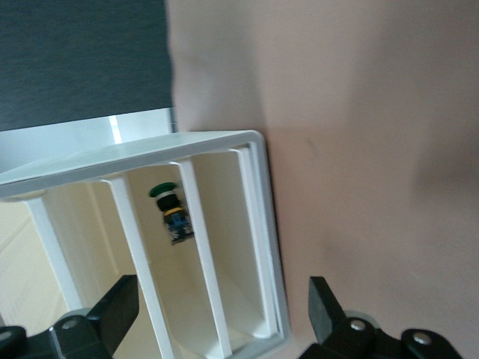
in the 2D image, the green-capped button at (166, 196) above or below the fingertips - above
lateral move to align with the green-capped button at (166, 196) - left 9.1 centimetres
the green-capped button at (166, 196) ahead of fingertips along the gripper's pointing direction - 22.7 centimetres
